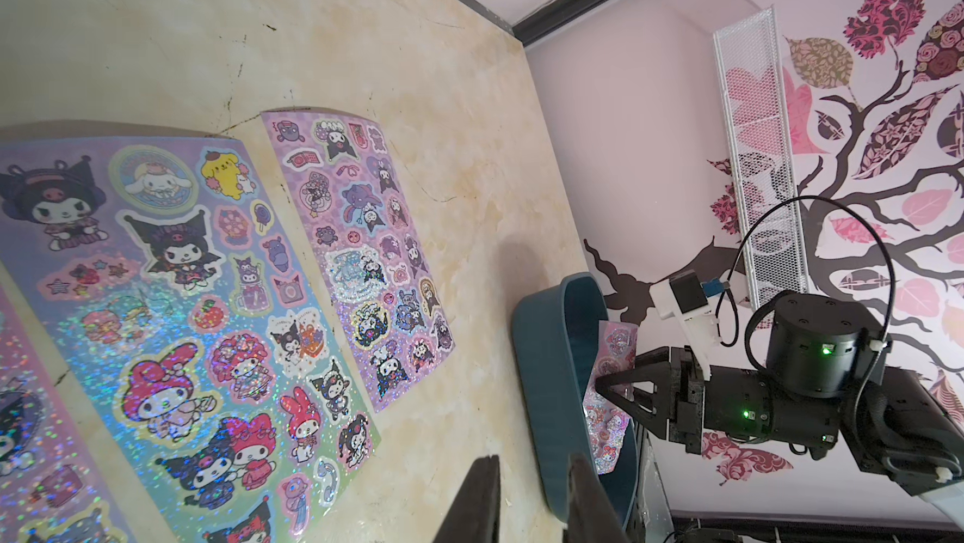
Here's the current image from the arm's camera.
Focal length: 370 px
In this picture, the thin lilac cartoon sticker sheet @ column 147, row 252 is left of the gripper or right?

Left

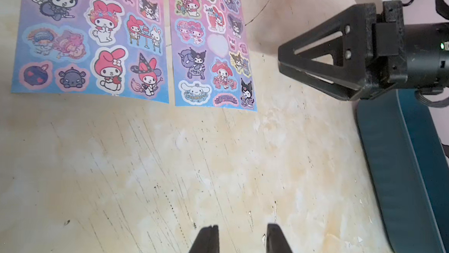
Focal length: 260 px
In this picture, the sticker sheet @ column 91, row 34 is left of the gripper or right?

Left

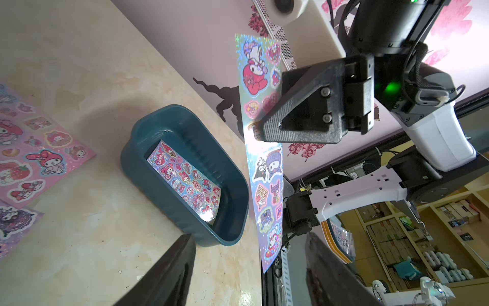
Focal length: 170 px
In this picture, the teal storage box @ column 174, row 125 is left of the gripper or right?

Left

